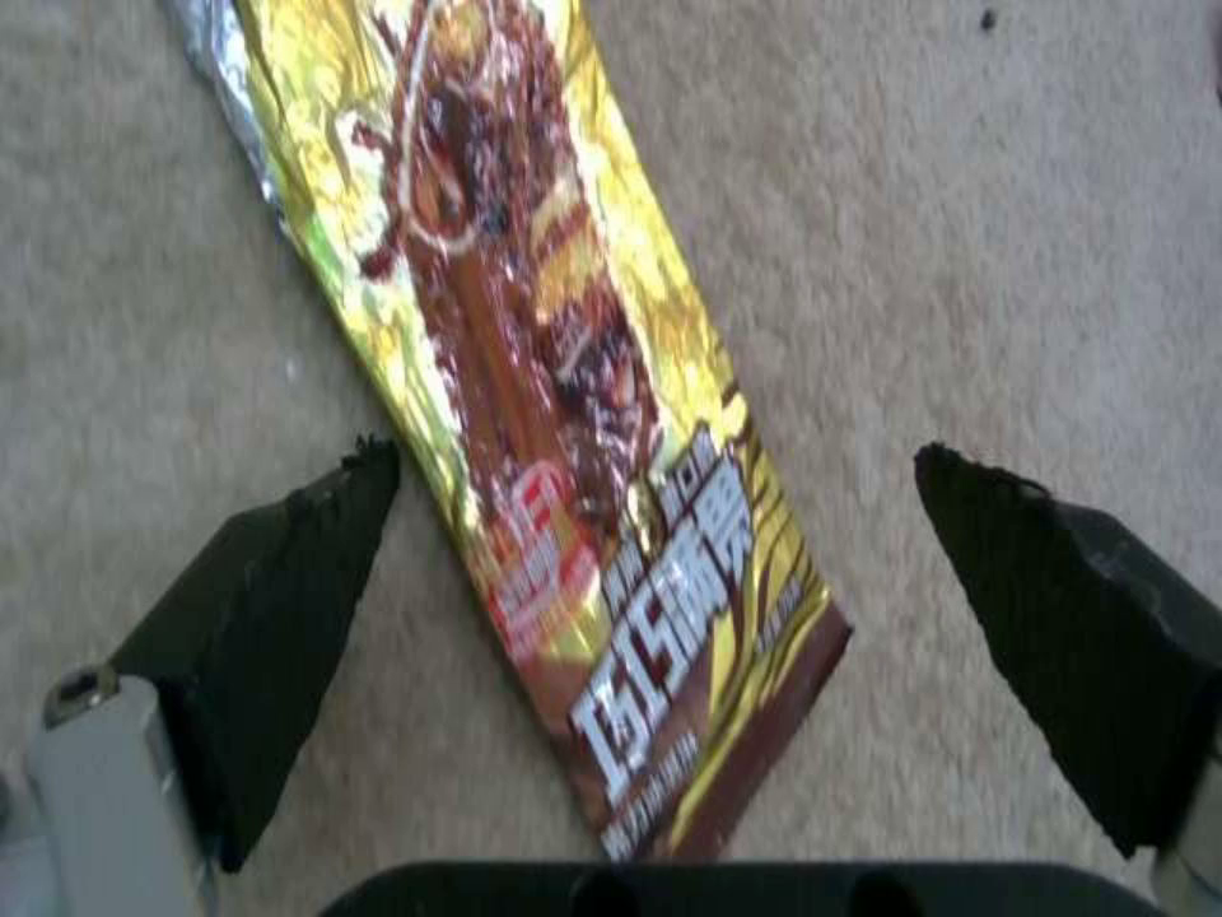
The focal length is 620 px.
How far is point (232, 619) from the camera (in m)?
0.072
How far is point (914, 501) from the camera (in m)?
0.181
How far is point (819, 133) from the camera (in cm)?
18.6
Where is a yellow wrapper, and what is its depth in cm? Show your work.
Pixel: (559, 420)
Edges: (415, 455), (713, 326)
Size in pixels = √((713 − 415)² + (455 − 326)²) = 325 px
Actual size ≈ 6.9 cm
Distance = focal length × actual size ÷ size in pixels = 620 × 6.9 ÷ 325 = 13.2 cm
